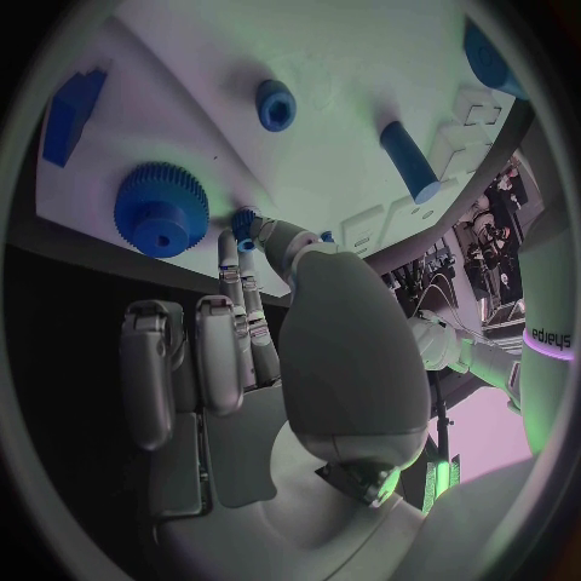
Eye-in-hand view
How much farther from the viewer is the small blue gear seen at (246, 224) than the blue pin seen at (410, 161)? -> roughly 50 millimetres
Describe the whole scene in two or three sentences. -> A grey robotic hand is pinching a small blue toothed part at a pale surface that holds several other blue parts, including a large gear and a cylindrical post. On the right there is another robot arm with a glowing ring, along with dark equipment and cables in the background. The round, dark-edged view suggests a wide-angle lens.
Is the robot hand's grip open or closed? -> Closed on a small part
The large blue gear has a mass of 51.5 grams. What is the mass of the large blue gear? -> 51.5 grams
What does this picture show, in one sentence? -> A grey robotic hand holds a small blue toothed part at a pale surface with other blue parts on it.
